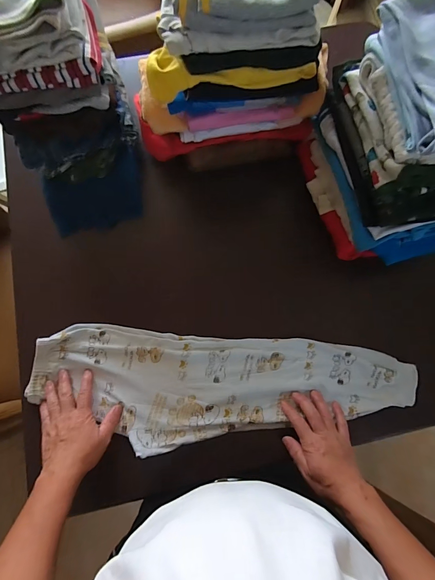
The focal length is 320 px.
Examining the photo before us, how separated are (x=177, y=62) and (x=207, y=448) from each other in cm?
74.4

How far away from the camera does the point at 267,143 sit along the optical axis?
2.339 ft

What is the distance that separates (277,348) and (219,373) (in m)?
0.124

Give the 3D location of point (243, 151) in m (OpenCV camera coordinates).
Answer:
(0.058, -0.310, 0.708)

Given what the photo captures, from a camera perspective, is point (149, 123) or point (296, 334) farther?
point (296, 334)

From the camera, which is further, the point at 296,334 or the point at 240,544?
the point at 296,334

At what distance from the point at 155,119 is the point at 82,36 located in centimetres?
16.0

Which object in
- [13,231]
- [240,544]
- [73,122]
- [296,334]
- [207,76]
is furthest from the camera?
[296,334]

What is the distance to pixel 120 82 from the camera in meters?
0.696

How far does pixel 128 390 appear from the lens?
0.603 m

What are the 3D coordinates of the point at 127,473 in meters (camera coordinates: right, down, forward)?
(-0.193, 0.393, 0.676)

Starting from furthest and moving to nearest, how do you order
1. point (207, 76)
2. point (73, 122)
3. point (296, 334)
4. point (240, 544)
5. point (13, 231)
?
1. point (296, 334)
2. point (13, 231)
3. point (73, 122)
4. point (207, 76)
5. point (240, 544)

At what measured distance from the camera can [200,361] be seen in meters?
0.617

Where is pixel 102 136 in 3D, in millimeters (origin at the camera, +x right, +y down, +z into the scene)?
(-228, -306, 628)

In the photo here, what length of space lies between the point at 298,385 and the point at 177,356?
24.2 centimetres

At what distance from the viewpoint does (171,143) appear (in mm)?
677

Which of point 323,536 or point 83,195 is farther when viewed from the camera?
point 83,195

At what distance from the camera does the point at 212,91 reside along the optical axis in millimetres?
534

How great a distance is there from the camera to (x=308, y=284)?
2.976 feet

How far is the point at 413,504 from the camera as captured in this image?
1.363 meters

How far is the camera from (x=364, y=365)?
614 mm

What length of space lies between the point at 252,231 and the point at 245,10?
0.565 metres

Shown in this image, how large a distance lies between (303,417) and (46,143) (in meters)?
0.701
